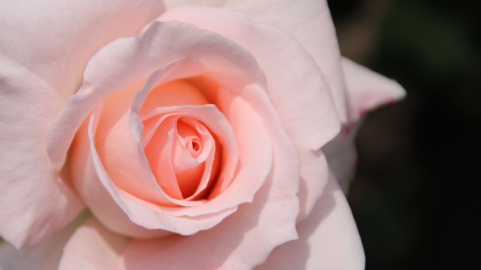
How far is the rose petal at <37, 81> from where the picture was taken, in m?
0.212 m.

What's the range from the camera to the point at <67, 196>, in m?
0.223 m.

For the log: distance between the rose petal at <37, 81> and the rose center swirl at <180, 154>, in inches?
1.2 in.

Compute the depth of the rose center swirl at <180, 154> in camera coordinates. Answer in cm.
21.7 cm.

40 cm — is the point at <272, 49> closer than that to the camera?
Yes.

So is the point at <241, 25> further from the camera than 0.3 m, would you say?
No.

